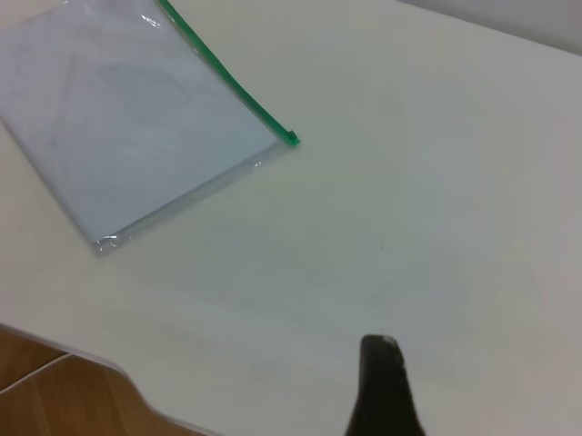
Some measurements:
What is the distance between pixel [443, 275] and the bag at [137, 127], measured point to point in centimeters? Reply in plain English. The distance is about 34.6 centimeters.
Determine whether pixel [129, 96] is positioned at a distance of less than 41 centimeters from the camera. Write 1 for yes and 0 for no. 0
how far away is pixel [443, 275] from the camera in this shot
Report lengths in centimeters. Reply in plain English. That's 52.9 centimeters.
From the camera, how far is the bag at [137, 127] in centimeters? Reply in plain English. The camera is 58.5 centimeters from the bag at [137, 127].
